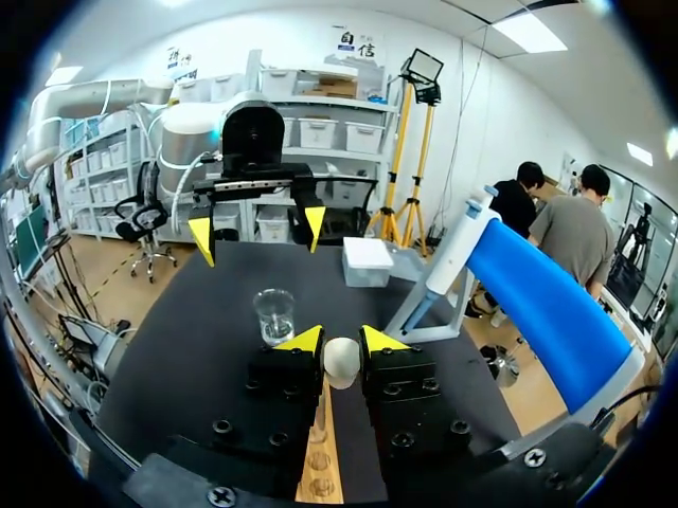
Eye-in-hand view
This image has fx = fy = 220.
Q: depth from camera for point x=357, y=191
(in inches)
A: That's 66.6 inches.
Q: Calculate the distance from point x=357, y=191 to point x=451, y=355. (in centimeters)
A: That's roughly 149.2 centimeters.
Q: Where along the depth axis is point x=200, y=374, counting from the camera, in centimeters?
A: That's 26.0 centimeters.
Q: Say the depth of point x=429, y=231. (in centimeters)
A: About 255.1 centimeters from the camera.
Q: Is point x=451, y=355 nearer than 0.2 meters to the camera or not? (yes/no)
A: No
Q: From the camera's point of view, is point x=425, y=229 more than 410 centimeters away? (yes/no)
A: No
